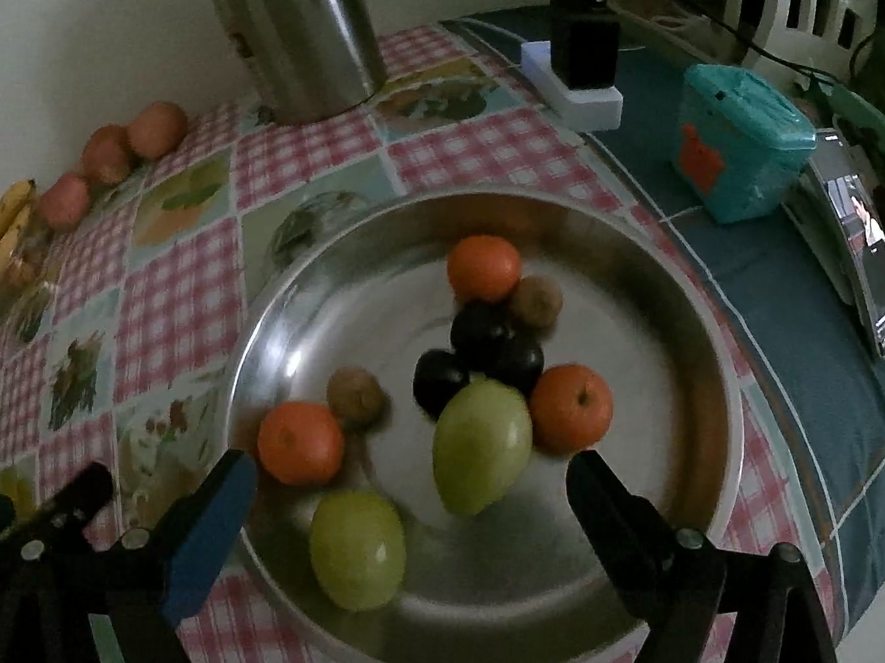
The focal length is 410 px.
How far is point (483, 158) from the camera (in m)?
0.26
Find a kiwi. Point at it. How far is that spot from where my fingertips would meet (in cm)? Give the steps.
Where the fingertips would meet: at (412, 453), depth ≈ 12.9 cm
Kiwi: at (357, 399), depth ≈ 18.1 cm
Forward = object depth − fingertip depth = 18.1 − 12.9 = 5.2 cm
Right of the fingertips ≈ -2.4 cm
Down from the fingertips ≈ -1.0 cm
Total distance = √(forward² + right² + down²) = √(5.2² + (-2.4)² + (-1.0)²) = 5.8 cm
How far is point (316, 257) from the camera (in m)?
0.21
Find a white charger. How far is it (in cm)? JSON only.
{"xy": [584, 111], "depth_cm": 24.5}
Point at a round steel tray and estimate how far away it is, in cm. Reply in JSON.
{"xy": [507, 598], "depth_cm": 14.6}
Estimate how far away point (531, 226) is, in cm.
20.4
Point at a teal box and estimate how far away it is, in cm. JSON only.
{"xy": [719, 129], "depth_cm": 15.9}
